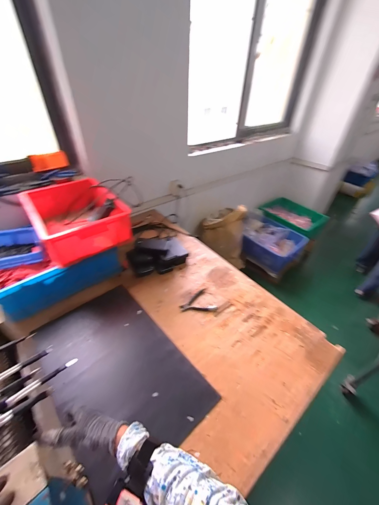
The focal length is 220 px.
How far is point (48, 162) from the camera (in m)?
0.956
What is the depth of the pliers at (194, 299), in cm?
87.2
